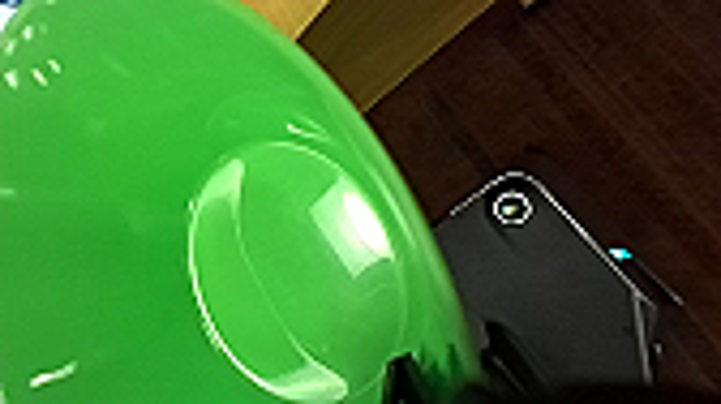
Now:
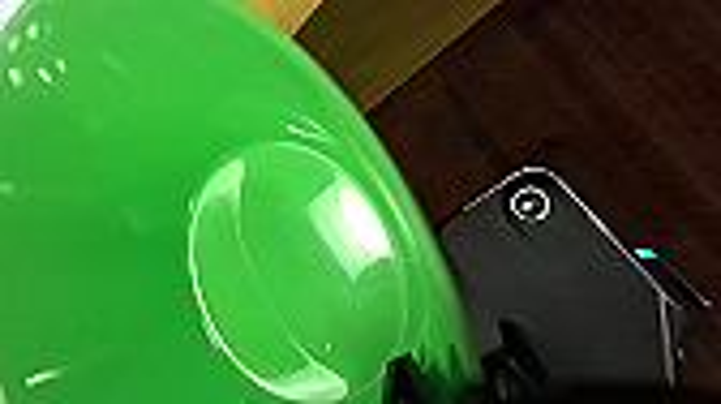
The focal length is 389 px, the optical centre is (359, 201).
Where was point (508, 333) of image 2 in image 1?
[494, 333]
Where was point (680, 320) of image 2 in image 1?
[654, 316]
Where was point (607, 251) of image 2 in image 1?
[583, 252]
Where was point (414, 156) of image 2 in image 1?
[401, 162]
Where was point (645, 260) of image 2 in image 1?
[620, 259]
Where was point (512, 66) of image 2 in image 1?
[495, 75]
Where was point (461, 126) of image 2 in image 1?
[446, 133]
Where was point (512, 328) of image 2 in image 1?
[498, 328]
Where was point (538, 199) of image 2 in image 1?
[519, 204]
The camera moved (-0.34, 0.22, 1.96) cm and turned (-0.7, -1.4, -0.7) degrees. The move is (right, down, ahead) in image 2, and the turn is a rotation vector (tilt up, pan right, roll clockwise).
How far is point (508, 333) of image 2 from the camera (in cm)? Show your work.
Match in image 1: (494, 333)
Lens distortion: small
Without the rotation = (494, 333) rotated by (0.7, 1.4, 0.7) degrees = (503, 331)
Parallax in x = 503 - 508 = -5 px, too small to triangulate
Estimated depth ≈ 63.0 cm
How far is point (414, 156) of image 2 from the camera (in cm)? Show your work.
Match in image 1: (401, 162)
Lens distortion: small
Without the rotation = (401, 162) rotated by (0.7, 1.4, 0.7) degrees = (411, 158)
Parallax in x = 411 - 414 = -3 px, too small to triangulate
Estimated depth ≈ 99.2 cm
